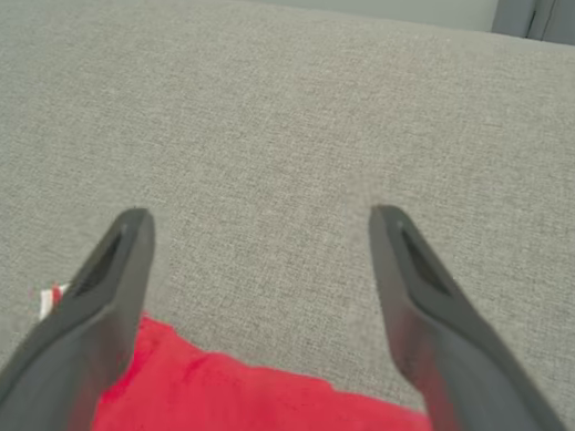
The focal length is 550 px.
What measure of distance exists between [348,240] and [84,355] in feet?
0.694

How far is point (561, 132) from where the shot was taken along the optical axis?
318 mm

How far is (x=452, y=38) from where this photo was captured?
40.3 cm

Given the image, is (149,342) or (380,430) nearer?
(380,430)

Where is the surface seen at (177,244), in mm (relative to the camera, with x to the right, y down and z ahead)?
(-59, 15, 288)

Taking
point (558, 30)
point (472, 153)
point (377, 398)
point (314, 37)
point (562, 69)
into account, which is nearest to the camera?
point (377, 398)

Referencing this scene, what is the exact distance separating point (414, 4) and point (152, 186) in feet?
1.822

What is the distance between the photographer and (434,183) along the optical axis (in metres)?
0.299

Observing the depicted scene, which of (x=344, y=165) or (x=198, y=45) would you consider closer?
(x=344, y=165)

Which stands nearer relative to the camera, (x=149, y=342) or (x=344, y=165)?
(x=149, y=342)

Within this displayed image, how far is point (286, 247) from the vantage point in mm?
281

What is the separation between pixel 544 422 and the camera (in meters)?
0.068

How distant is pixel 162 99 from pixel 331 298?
183 mm

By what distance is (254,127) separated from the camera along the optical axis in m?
0.335

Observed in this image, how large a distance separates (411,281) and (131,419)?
6.46 inches

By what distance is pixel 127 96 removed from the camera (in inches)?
14.25

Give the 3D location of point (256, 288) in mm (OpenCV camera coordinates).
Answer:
(-16, 36, 270)

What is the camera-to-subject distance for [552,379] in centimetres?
23.7

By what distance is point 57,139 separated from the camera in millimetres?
343

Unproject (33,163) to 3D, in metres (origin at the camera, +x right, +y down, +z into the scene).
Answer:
(-0.161, -0.033, 0.333)

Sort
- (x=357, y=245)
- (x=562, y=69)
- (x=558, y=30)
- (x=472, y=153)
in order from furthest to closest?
(x=558, y=30) > (x=562, y=69) > (x=472, y=153) > (x=357, y=245)

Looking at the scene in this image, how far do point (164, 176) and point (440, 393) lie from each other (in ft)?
0.854

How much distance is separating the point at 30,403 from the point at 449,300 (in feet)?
0.197
